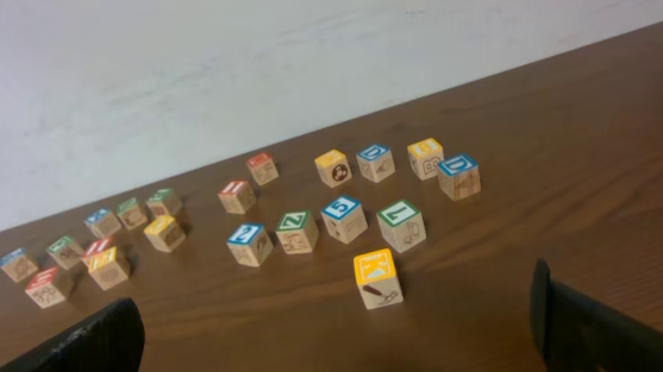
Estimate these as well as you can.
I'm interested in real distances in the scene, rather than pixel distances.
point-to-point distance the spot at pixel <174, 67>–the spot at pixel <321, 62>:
21.5 cm
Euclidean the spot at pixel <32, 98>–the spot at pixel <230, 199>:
36.4 cm
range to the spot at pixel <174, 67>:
55.6 cm
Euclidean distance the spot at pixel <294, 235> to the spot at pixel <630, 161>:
31.7 cm
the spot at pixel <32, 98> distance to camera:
56.1 cm
